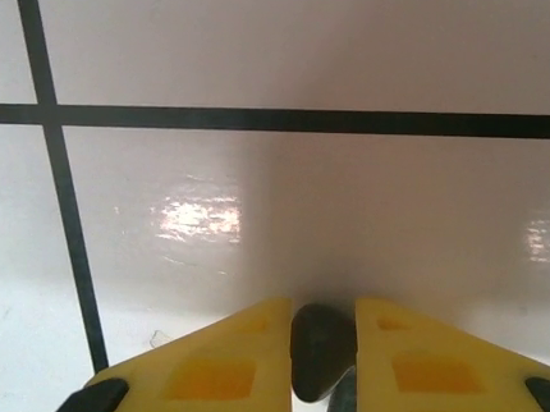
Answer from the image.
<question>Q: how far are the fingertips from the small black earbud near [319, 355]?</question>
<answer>0.5 cm</answer>
